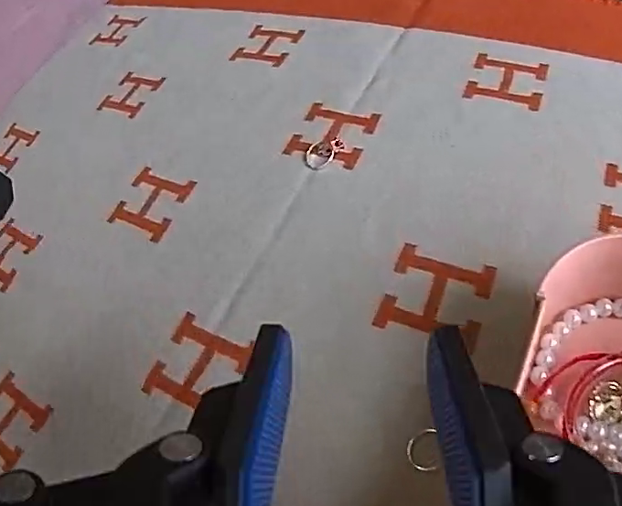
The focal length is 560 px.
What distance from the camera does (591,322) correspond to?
0.207 metres

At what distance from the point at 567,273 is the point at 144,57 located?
36.2cm

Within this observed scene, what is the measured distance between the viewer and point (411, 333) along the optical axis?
23.2 centimetres

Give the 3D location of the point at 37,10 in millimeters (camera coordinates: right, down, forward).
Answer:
(-509, -424, 864)

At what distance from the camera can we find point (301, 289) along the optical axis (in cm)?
25.7

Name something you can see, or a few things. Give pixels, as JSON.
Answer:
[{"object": "small ring", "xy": [423, 450]}]

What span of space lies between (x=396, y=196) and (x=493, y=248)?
57 mm

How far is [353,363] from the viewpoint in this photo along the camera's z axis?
231mm

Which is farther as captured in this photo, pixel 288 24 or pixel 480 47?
pixel 288 24

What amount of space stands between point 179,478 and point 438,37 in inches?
13.04

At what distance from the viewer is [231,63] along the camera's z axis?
0.378 meters

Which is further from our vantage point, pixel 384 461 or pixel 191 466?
pixel 384 461

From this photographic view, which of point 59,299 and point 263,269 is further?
point 59,299

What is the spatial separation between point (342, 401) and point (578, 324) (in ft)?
0.329

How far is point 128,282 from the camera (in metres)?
0.286

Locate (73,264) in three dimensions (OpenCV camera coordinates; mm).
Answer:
(-137, 9, 303)

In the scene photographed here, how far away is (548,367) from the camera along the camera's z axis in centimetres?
19.9

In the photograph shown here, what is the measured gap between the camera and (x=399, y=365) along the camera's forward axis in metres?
0.225
